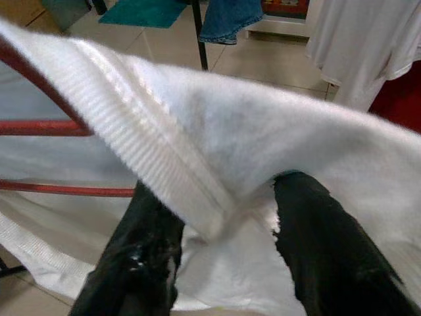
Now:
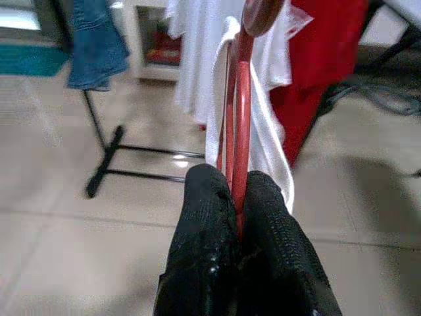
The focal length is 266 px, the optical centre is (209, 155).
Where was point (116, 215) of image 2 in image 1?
hidden
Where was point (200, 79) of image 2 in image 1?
[332, 35]
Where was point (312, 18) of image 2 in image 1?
out of view
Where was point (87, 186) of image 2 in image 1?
hidden
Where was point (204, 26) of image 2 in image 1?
out of view
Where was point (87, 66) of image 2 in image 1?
[212, 19]
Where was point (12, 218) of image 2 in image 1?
hidden
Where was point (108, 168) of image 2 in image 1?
hidden
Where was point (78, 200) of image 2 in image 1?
hidden
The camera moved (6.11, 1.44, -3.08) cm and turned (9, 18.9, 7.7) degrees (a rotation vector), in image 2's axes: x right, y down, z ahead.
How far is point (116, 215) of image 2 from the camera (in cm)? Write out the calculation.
Same point in image 1: hidden, so can't triangulate
Depth ≈ 94.7 cm
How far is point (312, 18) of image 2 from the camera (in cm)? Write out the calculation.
Same point in image 1: out of view, so can't triangulate
Depth ≈ 55.4 cm
